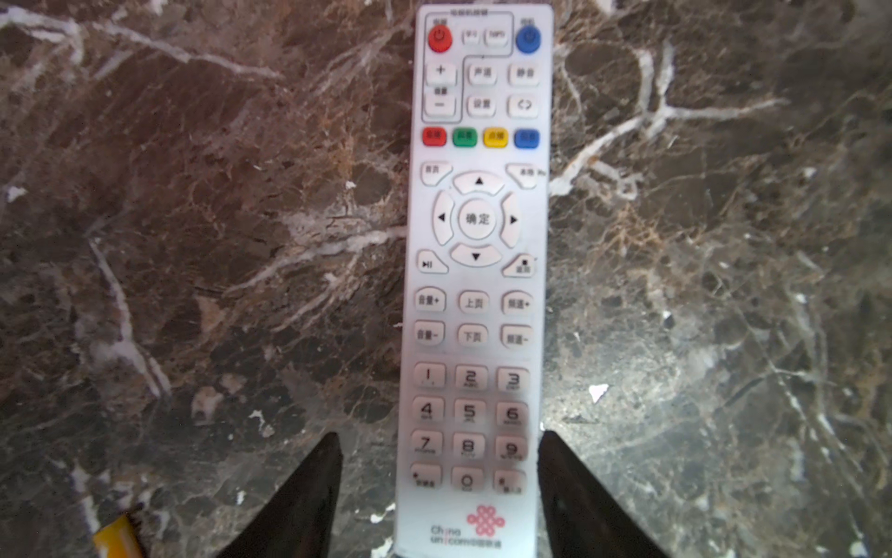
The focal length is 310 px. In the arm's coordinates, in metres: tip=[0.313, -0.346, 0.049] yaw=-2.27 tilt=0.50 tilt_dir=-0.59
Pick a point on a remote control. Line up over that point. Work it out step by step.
Remote control: pixel (481, 96)
Spot straight below the gripper: (436, 426)
Gap right in the image ≈ 0.016 m
Gap up in the image ≈ 0.108 m
Image right, in the arm's axes = (cos(yaw), sin(yaw)) = (cos(-2.27), sin(-2.27)) = (-0.644, -0.765)
Image up, in the arm's axes = (-sin(yaw), cos(yaw)) = (0.765, -0.644)
Move = gap right × image right + gap up × image up = 0.016 × (-0.644, -0.765) + 0.108 × (0.765, -0.644) = (0.072, -0.082) m
Goal = tip + move = (0.313, -0.346) + (0.072, -0.082) = (0.385, -0.428) m
Length of the move = √(0.072² + (-0.082)²) = 0.109 m
Lined up before moving (within 0.02 m)? 0.109 ≥ 0.02, so no
